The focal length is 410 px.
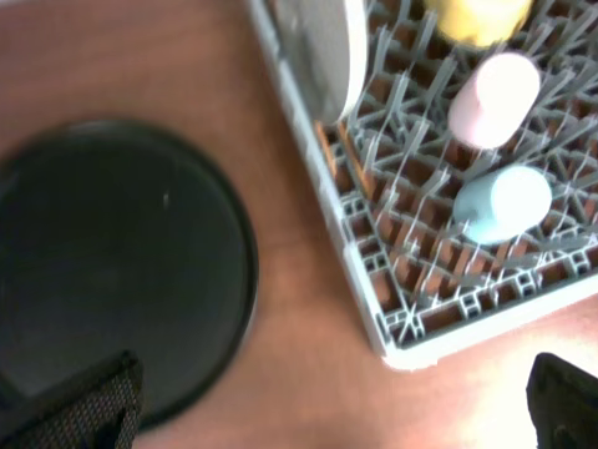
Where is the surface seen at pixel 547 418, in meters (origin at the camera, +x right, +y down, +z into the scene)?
(0.054, 0.042, 0.082)

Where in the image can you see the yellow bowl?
[475, 15]

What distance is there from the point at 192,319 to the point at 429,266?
274 millimetres

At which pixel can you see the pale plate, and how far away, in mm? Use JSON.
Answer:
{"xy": [325, 51], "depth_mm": 407}

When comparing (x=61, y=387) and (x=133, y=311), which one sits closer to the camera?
(x=61, y=387)

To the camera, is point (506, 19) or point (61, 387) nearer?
point (61, 387)

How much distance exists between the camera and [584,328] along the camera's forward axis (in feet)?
1.404

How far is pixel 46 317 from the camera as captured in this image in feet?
1.602

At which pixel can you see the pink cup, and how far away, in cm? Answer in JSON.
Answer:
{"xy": [500, 97], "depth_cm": 35.1}

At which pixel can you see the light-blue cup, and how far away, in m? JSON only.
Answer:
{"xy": [502, 205], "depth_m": 0.352}

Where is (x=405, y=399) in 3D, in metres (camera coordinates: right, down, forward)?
(0.118, 0.194, 0.438)

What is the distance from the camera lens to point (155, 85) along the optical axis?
0.523m

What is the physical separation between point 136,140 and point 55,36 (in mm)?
187

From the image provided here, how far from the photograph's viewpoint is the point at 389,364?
425 mm

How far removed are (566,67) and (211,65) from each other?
1.427ft

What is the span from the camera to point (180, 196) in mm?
493

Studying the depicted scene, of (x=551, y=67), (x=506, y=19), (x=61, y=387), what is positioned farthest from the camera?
(x=551, y=67)

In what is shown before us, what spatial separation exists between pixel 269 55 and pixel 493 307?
1.201ft

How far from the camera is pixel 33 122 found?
529 millimetres

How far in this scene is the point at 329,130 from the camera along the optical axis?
0.474 metres

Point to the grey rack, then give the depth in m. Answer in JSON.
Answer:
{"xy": [350, 250], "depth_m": 0.365}

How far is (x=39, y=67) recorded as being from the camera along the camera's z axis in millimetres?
541
